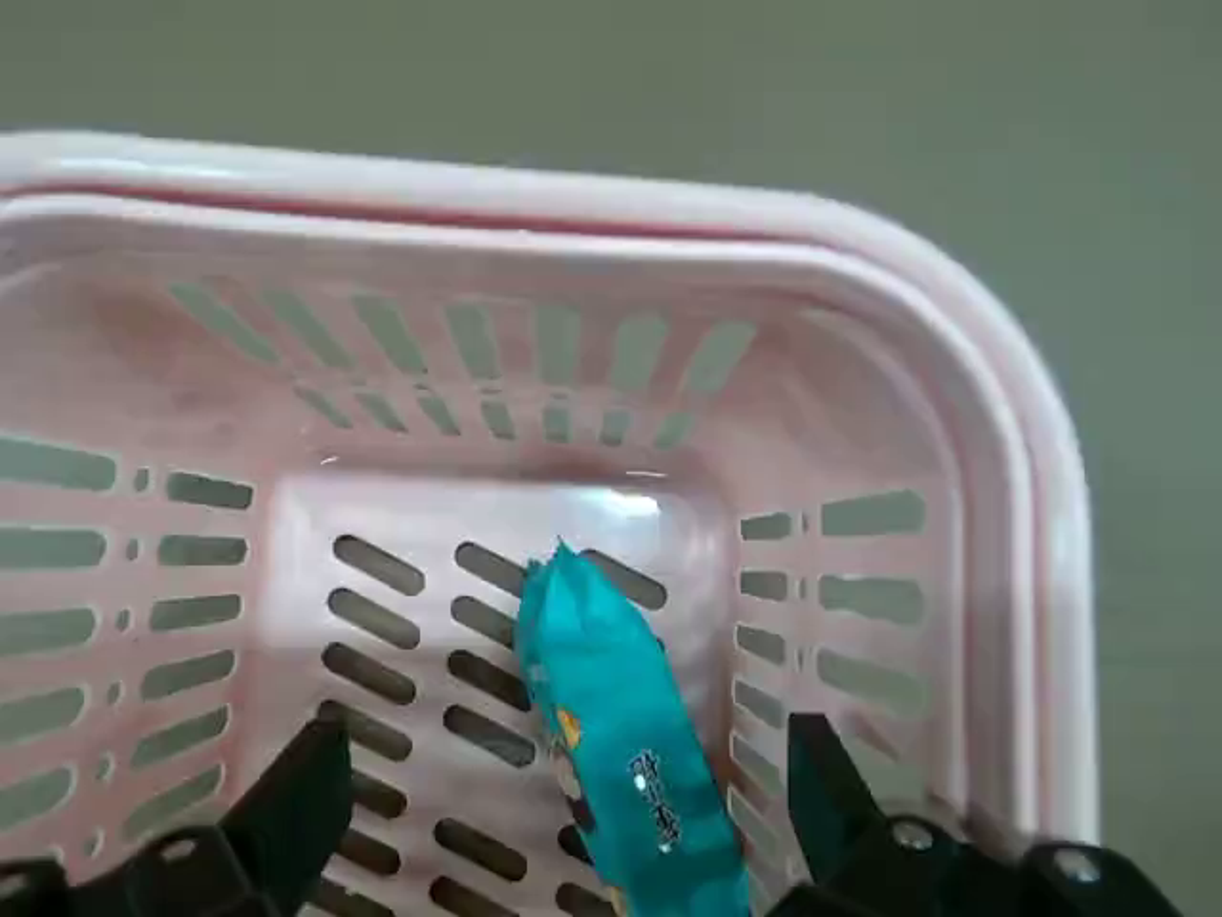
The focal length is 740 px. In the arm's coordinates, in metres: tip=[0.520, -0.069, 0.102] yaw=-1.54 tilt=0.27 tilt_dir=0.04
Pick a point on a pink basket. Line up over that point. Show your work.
Pink basket: at (917, 480)
Going straight down, the gripper lands at: (583, 685)
Error right in the image ≈ 0.058 m
Error up in the image ≈ 0.045 m
Image right, in the arm's axes = (cos(yaw), sin(yaw)) = (cos(-1.54), sin(-1.54)) = (0.031, -1.000)
Image up, in the arm's axes = (-sin(yaw), cos(yaw)) = (1.000, 0.031)
Move = error right × image right + error up × image up = 0.058 × (0.031, -1.000) + 0.045 × (1.000, 0.031) = (0.047, -0.057) m
New position = tip + move = (0.520, -0.069) + (0.047, -0.057) = (0.567, -0.126) m
Length of the move = √(0.047² + (-0.057)²) = 0.074 m
Lined up before the move (within 0.02 m)? 0.074 ≥ 0.02, so no
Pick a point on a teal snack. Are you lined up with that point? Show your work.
Teal snack: at (621, 746)
Going straight down, the gripper lands at: (583, 685)
Error right in the image ≈ 0.011 m
Error up in the image ≈ -0.016 m
Image right, in the arm's axes = (cos(yaw), sin(yaw)) = (cos(-1.54), sin(-1.54)) = (0.031, -1.000)
Image up, in the arm's axes = (-sin(yaw), cos(yaw)) = (1.000, 0.031)
Move = error right × image right + error up × image up = 0.011 × (0.031, -1.000) + (-0.016) × (1.000, 0.031) = (-0.016, -0.011) m
New position = tip + move = (0.520, -0.069) + (-0.016, -0.011) = (0.504, -0.080) m
Length of the move = √((-0.016)² + (-0.011)²) = 0.019 m
Lined up (within 0.02 m)? 0.019 < 0.02, so yes
